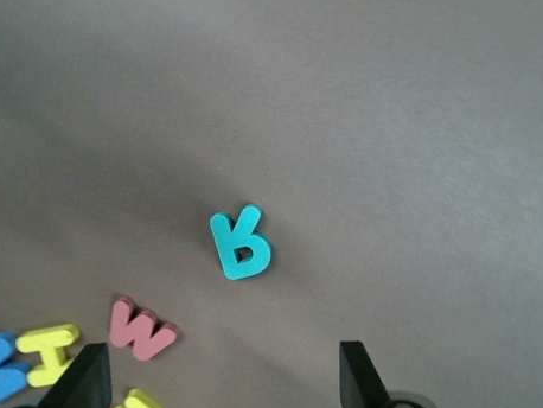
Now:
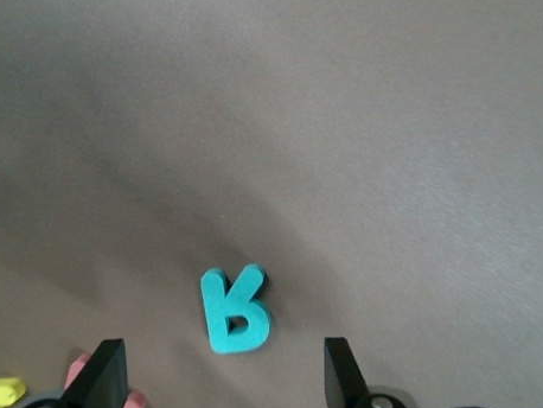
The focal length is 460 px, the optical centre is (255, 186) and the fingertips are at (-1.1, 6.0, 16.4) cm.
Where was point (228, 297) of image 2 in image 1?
[234, 232]
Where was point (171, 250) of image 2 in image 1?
[182, 200]
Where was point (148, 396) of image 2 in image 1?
[179, 325]
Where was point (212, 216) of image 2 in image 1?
[213, 168]
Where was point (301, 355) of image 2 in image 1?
[300, 276]
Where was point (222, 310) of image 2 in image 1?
[230, 244]
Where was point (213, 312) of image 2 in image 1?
[223, 246]
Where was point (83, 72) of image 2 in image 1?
[91, 64]
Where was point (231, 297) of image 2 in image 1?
[236, 232]
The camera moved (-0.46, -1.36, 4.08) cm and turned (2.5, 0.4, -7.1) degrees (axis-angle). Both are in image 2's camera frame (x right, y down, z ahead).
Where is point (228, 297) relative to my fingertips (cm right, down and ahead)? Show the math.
Same point in image 1: (234, 232)
Lens distortion: small
With the camera's turn undone = (234, 232) rotated by (-2.5, -0.4, 7.1) degrees = (224, 249)
Disparity in y = 249 − 297 = -48 px
Pixels from centre = 249 − 186 = 63 px
Depth = (focal length × move down − pixels from centre × move ahead) ÷ disparity = (460 × (-1.36) − 63 × 4.08) ÷ (-48) = (-625.6 − 257.04) ÷ (-48) = -882.64 ÷ (-48) = 18.4 cm
Right of the camera = (x − centre x) × depth ÷ focal length = (228 − 255) × 18.4 ÷ 460 = -1.1 cm
Down from the camera = (y − centre y) × depth ÷ focal length = (297 − 186) × 18.4 ÷ 460 = 4.4 cm
From the fingertips = (right, down, depth) − fingertips = (-1.1, 4.4, 18.4) − (-1.1, 6.0, 16.4) = (0.0, -1.6, 2.0) cm
If I closed now, would that point be between the fingertips? no
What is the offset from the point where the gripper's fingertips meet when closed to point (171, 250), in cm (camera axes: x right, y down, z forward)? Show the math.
Same point in image 1: (182, 200)
Lens distortion: small
With the camera's turn undone = (182, 200) rotated by (-2.5, -0.4, 7.1) degrees = (176, 211)
Disparity in y = 211 − 250 = -39 px
Pixels from centre = 211 − 186 = 25 px
Depth = (focal length × move down − pixels from centre × move ahead) ÷ disparity = (460 × (-1.36) − 25 × 4.08) ÷ (-39) = (-625.6 − 102) ÷ (-39) = -727.6 ÷ (-39) = 18.7 cm
Right of the camera = (x − centre x) × depth ÷ focal length = (171 − 255) × 18.7 ÷ 460 = -3.4 cm
Down from the camera = (y − centre y) × depth ÷ focal length = (250 − 186) × 18.7 ÷ 460 = 2.6 cm
From the fingertips = (right, down, depth) − fingertips = (-3.4, 2.6, 18.7) − (-1.1, 6.0, 16.4) = (-2.3, -3.4, 2.3) cm
If I closed now, would that point be between the fingertips? no
